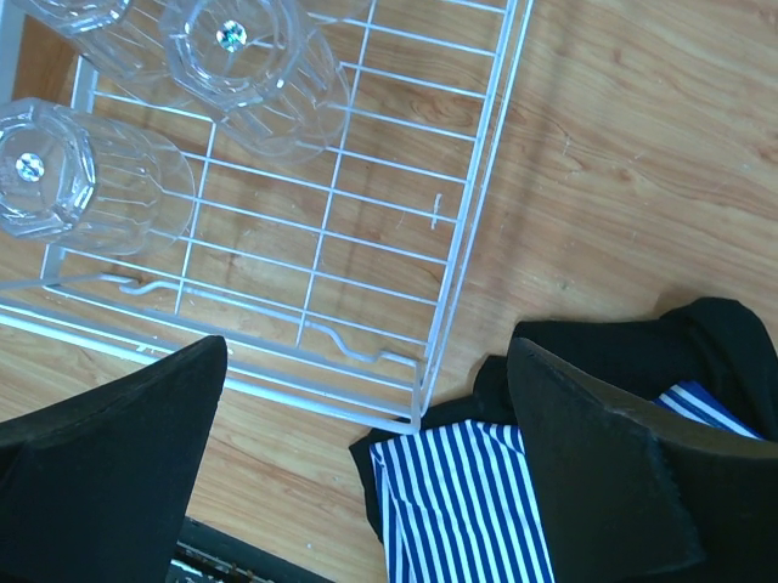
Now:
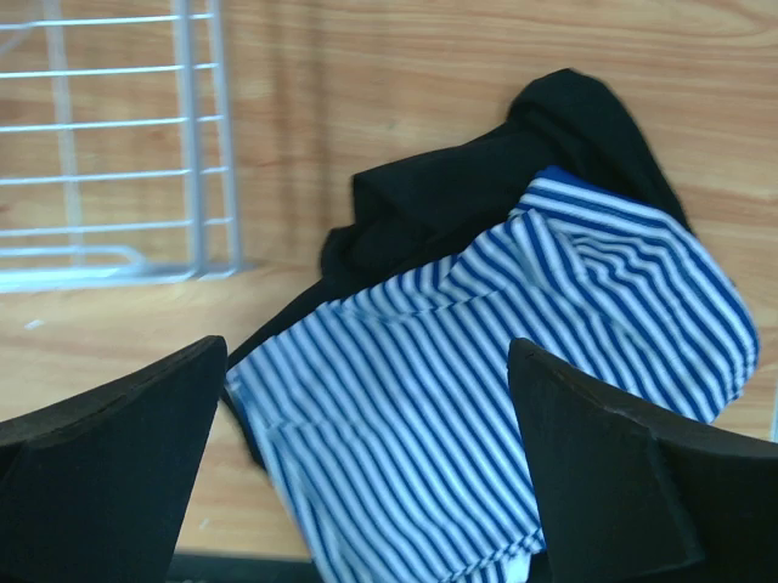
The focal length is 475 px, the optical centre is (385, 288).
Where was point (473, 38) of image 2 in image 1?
[657, 235]
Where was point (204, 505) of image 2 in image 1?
[312, 532]
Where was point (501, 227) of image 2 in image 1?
hidden
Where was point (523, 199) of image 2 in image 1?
[660, 397]
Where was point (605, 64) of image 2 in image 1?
[764, 291]
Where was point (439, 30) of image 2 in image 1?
[630, 221]
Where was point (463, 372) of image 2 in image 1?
hidden
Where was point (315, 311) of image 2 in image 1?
[460, 423]
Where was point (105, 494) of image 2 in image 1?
on the gripper
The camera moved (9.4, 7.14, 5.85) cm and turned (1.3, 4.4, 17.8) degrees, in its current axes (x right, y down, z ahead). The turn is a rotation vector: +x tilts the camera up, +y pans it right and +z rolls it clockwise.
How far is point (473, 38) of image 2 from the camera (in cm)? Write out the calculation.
In image 1: (657, 235)
Lens distortion: small
Corrected for the turn = (657, 235) rotated by (-1.3, -4.4, -17.8) degrees = (584, 176)
Shift in y = 176 - 38 = 138 px
Pixels from centre = 176 - 288 = -112 px
Depth = (focal length * move down - pixels from centre * move ahead) / shift = (475 * 7.14 - (-112) * 5.85) / 138 = (3391.5 - (-655.2)) / 138 = 4046.7 / 138 = 29.3 cm
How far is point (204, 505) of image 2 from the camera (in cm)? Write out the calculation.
In image 1: (312, 532)
Lens distortion: small
Corrected for the turn = (312, 532) rotated by (-1.3, -4.4, -17.8) degrees = (356, 564)
Shift in x = 356 - 204 = 152 px
Pixels from centre = 356 - 385 = -29 px
Depth = (focal length * move right - pixels from centre * move ahead) / shift = (475 * 9.4 - (-29) * 5.85) / 152 = (4465 - (-169.65)) / 152 = 4634.65 / 152 = 30.5 cm
